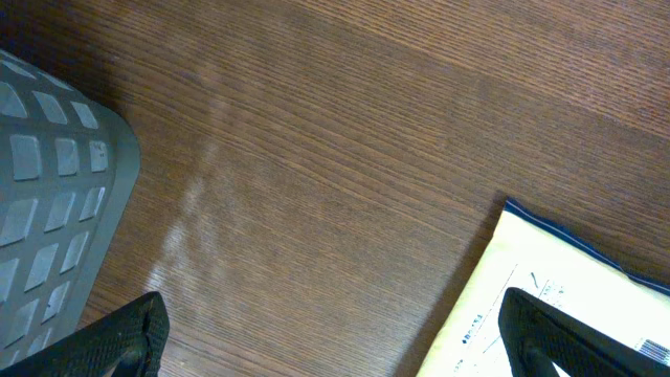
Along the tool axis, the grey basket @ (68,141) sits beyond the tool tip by 9.8 cm.
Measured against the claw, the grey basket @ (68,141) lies left.
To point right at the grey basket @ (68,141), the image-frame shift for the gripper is up.
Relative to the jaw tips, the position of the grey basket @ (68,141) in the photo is higher.
